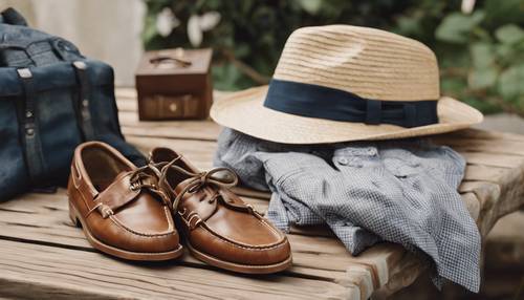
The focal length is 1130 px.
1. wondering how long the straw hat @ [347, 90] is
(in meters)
~0.342 meters
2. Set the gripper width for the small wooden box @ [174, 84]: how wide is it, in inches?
~4.5 inches
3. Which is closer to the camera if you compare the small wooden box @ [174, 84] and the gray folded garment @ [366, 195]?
The gray folded garment
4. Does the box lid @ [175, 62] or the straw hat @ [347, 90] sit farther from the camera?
The box lid
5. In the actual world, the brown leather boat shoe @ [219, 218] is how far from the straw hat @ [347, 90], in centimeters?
~30.2 centimeters
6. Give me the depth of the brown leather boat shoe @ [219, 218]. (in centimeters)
~125.0 centimeters
